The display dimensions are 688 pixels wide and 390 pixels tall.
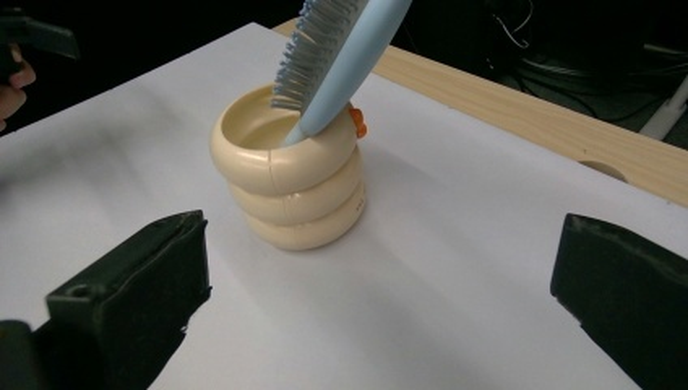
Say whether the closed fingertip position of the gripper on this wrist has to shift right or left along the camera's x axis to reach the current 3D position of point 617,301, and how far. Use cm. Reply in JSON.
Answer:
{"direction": "right", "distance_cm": 4.6}

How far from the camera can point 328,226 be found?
0.259 m

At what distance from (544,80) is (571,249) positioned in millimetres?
1724

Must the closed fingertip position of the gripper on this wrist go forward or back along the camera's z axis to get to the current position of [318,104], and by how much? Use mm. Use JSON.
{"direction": "forward", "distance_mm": 72}

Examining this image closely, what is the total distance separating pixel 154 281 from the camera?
65 mm

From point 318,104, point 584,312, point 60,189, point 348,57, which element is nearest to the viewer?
point 584,312

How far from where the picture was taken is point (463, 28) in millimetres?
1284

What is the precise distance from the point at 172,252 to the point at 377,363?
0.181 m

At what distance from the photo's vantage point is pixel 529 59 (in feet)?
5.293

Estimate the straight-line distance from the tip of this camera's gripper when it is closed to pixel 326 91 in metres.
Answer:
0.088

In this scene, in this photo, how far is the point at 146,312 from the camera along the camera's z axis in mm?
64

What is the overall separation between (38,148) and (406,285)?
18.85 inches

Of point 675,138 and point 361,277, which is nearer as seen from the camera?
point 361,277

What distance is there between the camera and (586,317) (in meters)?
0.077

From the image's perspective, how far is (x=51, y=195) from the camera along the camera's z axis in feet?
1.217

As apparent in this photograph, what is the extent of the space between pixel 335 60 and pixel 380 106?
0.764 feet

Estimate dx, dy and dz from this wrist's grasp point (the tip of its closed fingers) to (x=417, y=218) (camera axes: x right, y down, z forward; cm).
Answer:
(5.1, 1.3, 17.2)

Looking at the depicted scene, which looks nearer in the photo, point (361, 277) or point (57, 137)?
point (361, 277)

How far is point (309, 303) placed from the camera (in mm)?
249

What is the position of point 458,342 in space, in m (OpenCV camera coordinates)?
(0.071, 0.091, 0.218)

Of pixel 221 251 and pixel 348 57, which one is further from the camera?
pixel 221 251

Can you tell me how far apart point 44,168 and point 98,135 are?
0.218 feet

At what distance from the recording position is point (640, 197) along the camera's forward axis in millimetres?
267

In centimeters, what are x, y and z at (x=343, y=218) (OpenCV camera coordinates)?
(0.0, 1.8, 26.4)

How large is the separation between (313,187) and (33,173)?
379 millimetres

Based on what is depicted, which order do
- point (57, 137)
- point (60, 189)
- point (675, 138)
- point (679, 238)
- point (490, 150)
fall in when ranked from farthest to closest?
point (675, 138), point (57, 137), point (60, 189), point (490, 150), point (679, 238)

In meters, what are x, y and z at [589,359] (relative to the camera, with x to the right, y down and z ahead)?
(0.142, 0.095, 0.201)
